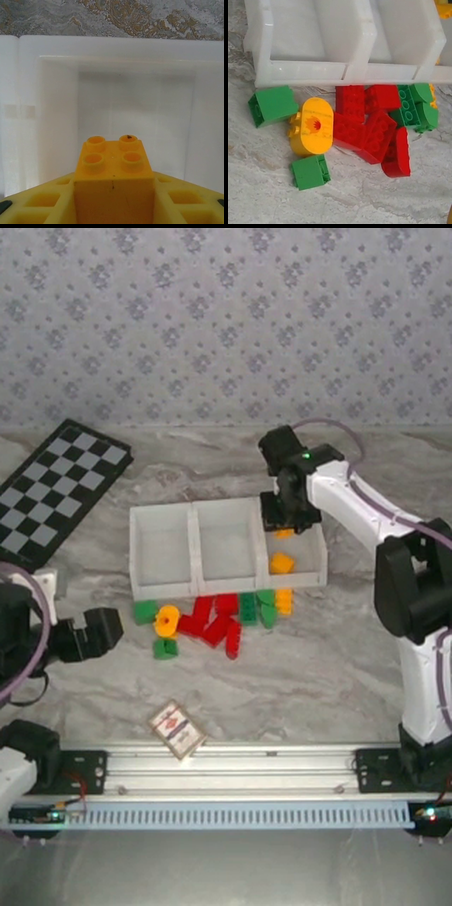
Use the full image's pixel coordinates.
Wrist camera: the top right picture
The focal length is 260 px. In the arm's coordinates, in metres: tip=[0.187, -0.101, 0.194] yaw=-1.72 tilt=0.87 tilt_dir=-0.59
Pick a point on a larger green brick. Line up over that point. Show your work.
Larger green brick: at (272, 104)
Going straight down, the gripper lands at: (229, 210)
Error right in the image ≈ 0.027 m
Error up in the image ≈ 0.101 m
Image right, in the arm's axes = (cos(yaw), sin(yaw)) = (cos(-1.72), sin(-1.72)) = (-0.149, -0.989)
Image up, in the arm's axes = (-sin(yaw), cos(yaw)) = (0.989, -0.149)
Move = error right × image right + error up × image up = 0.027 × (-0.149, -0.989) + 0.101 × (0.989, -0.149) = (0.096, -0.042) m
Goal = tip + move = (0.187, -0.101) + (0.096, -0.042) = (0.283, -0.143) m
Length of the move = √(0.096² + (-0.042)²) = 0.105 m
Already lined up (within 0.02 m)? 0.105 ≥ 0.02, so no
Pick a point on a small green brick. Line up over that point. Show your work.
Small green brick: at (310, 172)
Going straight down, the gripper lands at: (229, 210)
Error right in the image ≈ 0.074 m
Error up in the image ≈ 0.037 m
Image right, in the arm's axes = (cos(yaw), sin(yaw)) = (cos(-1.72), sin(-1.72)) = (-0.149, -0.989)
Image up, in the arm's axes = (-sin(yaw), cos(yaw)) = (0.989, -0.149)
Move = error right × image right + error up × image up = 0.074 × (-0.149, -0.989) + 0.037 × (0.989, -0.149) = (0.026, -0.079) m
Goal = tip + move = (0.187, -0.101) + (0.026, -0.079) = (0.213, -0.180) m
Length of the move = √(0.026² + (-0.079)²) = 0.083 m
Already lined up (within 0.02 m)? 0.083 ≥ 0.02, so no
